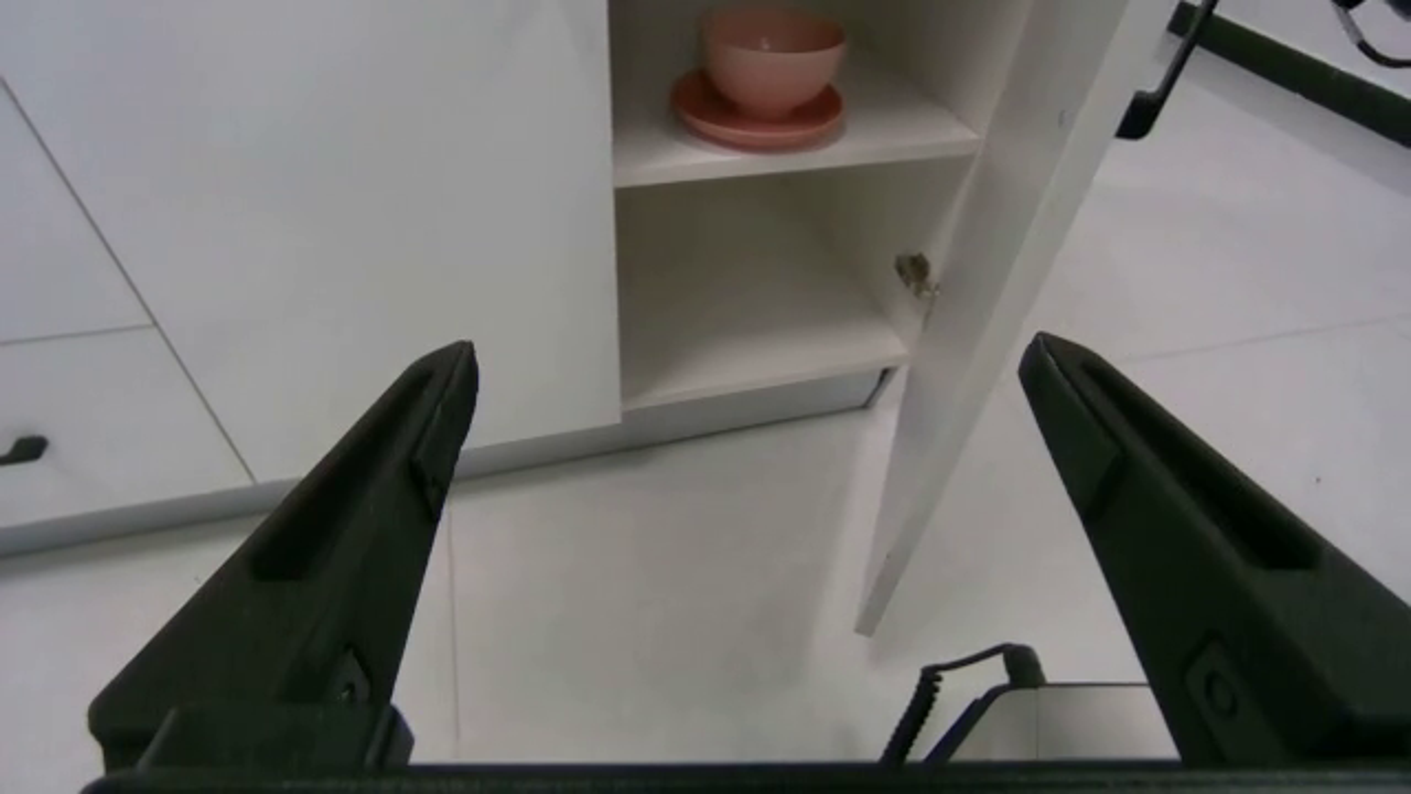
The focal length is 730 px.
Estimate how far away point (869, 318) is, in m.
0.952
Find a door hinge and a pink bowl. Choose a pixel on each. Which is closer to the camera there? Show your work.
Door hinge: pixel (913, 265), depth ≈ 85.2 cm
Pink bowl: pixel (790, 62), depth ≈ 65.7 cm
Depths: 65.7 < 85.2
Answer: pink bowl
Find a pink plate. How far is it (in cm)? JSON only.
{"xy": [713, 117], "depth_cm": 68.6}
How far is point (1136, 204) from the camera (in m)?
1.509
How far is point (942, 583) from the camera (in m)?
0.831
